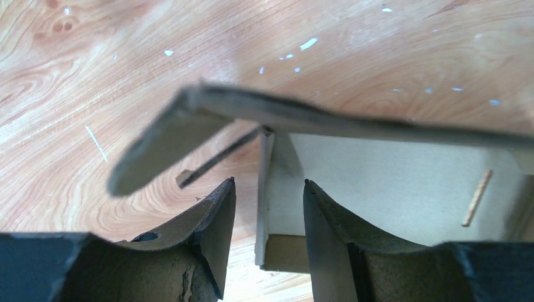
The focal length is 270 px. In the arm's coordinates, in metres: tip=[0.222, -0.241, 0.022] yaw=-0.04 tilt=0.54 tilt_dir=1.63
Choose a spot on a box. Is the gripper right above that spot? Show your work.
Box: pixel (390, 170)
Where the gripper would land: (270, 175)
Error right in the image: about 0.069 m
Error up in the image: about 0.007 m
Image right, in the arm's axes = (cos(yaw), sin(yaw)) = (cos(-0.04), sin(-0.04)) = (0.999, -0.040)
Image up, in the arm's axes = (-sin(yaw), cos(yaw)) = (0.040, 0.999)
Move = error right * image right + error up * image up = 0.069 * (0.999, -0.040) + 0.007 * (0.040, 0.999) = (0.069, 0.004) m
Target = tip + move = (0.222, -0.241) + (0.069, 0.004) = (0.291, -0.237) m
Distance to move = sqrt(0.069^2 + 0.004^2) = 0.069 m
Lined up (within 0.02 m)? 0.069 >= 0.02, so no
